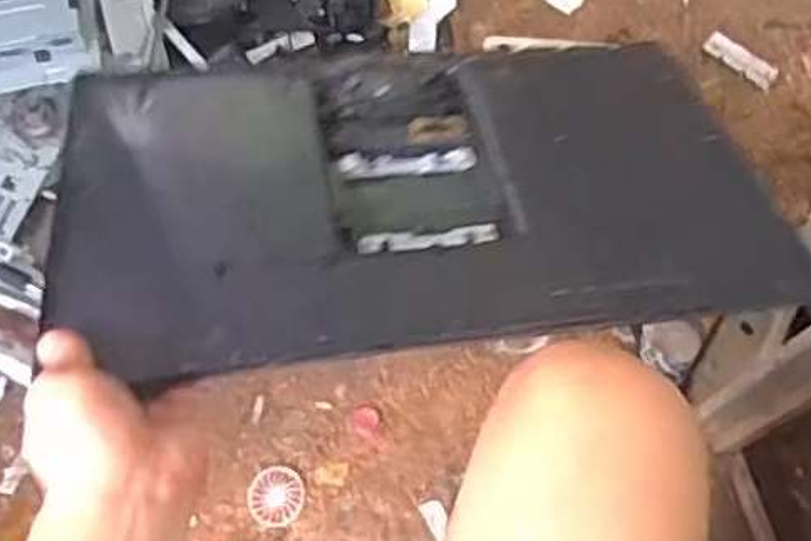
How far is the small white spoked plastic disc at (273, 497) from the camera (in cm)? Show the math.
Edge pixels: (276, 465), (276, 529)
Actual span ≈ 5.9 cm
Apparent span = 529 - 465 = 64 px
Focal length ≈ 970 px
Depth = focal length * actual span / apparent span = 970 * 5.9 / 64 = 89.4 cm
